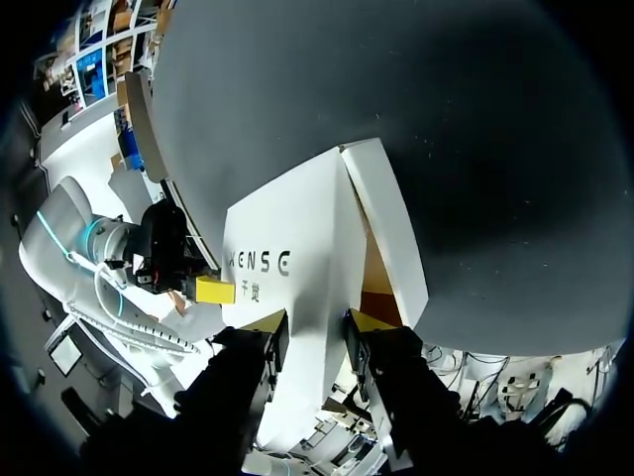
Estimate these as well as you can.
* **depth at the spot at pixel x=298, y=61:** 11.9 cm
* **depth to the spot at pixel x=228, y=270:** 22.9 cm
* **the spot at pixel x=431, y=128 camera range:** 9.6 cm
